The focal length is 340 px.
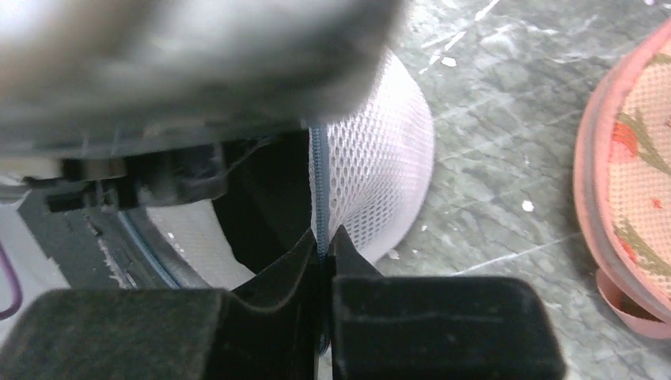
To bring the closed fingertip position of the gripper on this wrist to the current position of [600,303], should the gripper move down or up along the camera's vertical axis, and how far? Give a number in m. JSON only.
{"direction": "down", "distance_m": 0.053}

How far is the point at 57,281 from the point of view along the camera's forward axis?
325 millimetres

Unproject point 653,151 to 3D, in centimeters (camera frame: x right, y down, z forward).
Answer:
(16.3, -1.9, 17.8)

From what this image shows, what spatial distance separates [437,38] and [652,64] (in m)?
0.123

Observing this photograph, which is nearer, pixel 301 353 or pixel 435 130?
pixel 301 353

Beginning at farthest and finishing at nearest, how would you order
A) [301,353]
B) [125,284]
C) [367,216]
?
1. [125,284]
2. [367,216]
3. [301,353]

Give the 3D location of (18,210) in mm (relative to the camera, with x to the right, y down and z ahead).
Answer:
(-325, 23, 341)

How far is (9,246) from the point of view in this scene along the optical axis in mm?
342

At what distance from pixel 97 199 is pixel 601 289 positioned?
0.258 m

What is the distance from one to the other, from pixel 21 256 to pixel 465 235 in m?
0.418

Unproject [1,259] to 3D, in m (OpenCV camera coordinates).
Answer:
(-0.341, 0.071, 0.342)

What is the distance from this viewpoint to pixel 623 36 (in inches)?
8.41

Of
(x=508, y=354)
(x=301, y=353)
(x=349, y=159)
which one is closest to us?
(x=508, y=354)

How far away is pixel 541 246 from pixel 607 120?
8.5 cm

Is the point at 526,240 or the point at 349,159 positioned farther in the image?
the point at 526,240

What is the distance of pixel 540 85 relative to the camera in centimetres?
22.5

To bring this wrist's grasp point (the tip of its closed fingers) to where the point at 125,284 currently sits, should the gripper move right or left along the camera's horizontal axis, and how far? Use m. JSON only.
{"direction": "left", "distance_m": 0.184}

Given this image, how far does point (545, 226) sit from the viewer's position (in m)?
0.221

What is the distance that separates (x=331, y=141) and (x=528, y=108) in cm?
17.0

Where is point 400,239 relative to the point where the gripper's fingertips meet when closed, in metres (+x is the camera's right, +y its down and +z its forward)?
(0.046, 0.016, 0.086)

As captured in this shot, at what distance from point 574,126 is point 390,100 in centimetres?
13.4

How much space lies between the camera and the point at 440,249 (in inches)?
9.35

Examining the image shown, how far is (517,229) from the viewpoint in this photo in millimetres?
225

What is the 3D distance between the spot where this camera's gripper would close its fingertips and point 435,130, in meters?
0.131

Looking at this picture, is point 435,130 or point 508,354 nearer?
point 508,354

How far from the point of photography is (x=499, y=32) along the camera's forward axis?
0.764 feet

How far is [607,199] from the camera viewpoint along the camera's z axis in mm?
178
